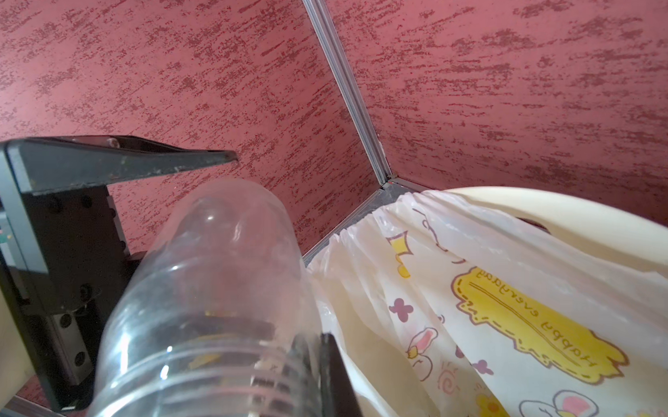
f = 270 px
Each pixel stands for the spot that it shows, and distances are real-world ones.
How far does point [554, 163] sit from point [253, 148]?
About 56.8cm.
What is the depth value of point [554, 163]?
Around 43.6cm.
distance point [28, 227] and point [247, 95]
I'd say 56.3cm.
